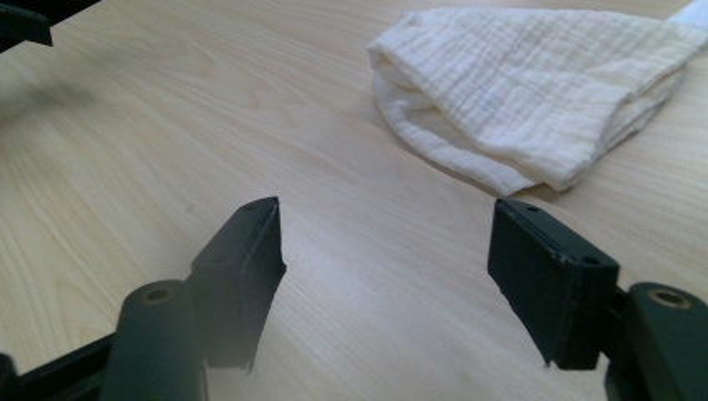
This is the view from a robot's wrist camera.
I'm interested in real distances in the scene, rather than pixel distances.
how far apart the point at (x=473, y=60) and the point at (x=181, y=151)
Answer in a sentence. The estimated distance from the point at (x=181, y=151) to the point at (x=473, y=60) is 8.0in.
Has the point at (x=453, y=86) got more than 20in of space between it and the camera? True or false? False
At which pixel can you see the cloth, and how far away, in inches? (x=516, y=92), 8.2in
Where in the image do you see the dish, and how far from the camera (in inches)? I don't see the dish anywhere in the frame.
